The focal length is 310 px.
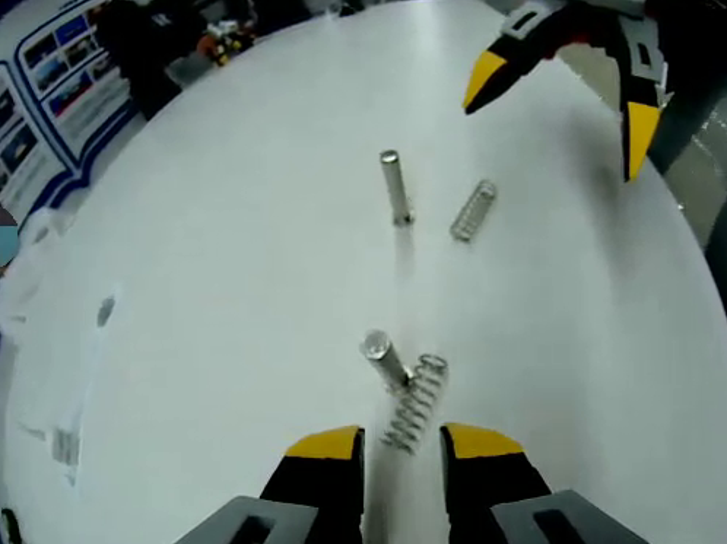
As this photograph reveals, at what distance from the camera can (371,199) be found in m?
0.243

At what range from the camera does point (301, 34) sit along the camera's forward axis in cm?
89.2

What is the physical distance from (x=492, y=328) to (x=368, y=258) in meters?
0.094

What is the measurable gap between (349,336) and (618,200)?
0.235 m

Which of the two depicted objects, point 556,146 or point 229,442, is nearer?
point 229,442

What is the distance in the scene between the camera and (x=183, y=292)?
0.798 feet

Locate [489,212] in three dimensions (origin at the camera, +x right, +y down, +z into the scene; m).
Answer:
(0.090, -0.044, 0.207)

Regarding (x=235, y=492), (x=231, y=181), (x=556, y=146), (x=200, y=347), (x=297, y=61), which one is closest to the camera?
(x=235, y=492)

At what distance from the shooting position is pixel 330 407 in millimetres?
160

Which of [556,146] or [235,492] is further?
[556,146]

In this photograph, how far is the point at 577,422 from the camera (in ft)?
0.387

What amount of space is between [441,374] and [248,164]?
1.024 ft

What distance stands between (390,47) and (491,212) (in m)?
0.508

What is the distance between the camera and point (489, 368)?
0.149m

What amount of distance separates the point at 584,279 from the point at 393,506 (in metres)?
0.175

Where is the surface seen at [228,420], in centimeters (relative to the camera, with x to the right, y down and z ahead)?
(-8.9, 9.4, 16.9)

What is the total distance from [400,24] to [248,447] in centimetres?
95.5

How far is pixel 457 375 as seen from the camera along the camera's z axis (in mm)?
152

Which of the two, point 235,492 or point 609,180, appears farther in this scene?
point 609,180

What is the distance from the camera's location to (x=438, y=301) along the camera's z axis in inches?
7.07

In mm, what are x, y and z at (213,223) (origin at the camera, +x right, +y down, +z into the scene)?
(-152, -49, 286)

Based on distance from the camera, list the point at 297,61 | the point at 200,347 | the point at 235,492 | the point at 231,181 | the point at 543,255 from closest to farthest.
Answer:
the point at 235,492, the point at 543,255, the point at 200,347, the point at 231,181, the point at 297,61

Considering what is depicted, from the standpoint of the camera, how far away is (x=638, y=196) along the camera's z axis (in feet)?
0.589
